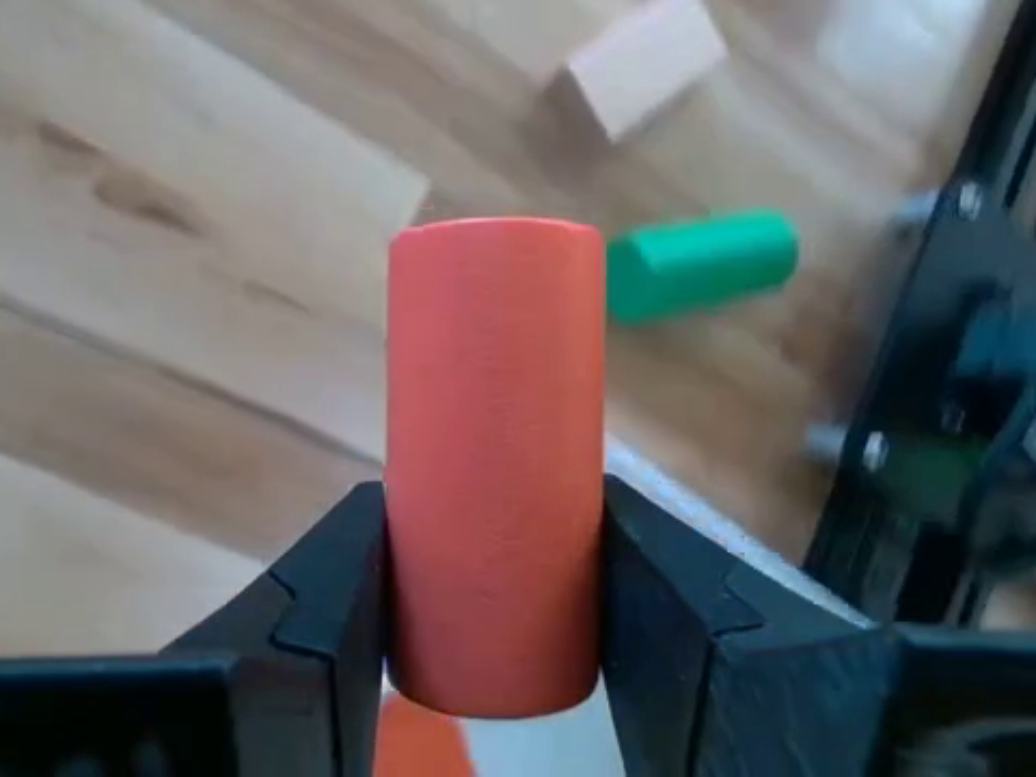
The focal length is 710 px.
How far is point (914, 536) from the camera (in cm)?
27.4
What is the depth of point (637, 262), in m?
0.234
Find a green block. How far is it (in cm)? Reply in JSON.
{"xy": [689, 266], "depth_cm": 23.6}
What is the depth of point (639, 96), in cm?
24.3
